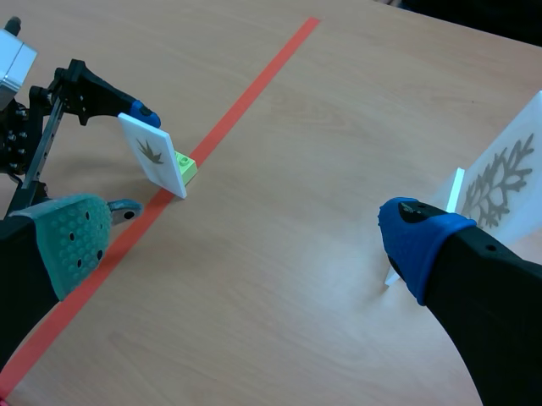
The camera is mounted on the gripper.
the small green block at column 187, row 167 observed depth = 14.2 in.
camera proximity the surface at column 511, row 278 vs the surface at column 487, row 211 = The surface at column 511, row 278.
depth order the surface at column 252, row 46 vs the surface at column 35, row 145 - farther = The surface at column 252, row 46.
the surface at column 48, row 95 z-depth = 10.9 in.
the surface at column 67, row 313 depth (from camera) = 11.9 in.
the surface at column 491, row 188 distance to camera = 10.4 in.
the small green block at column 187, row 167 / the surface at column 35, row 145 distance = 5.4 in.
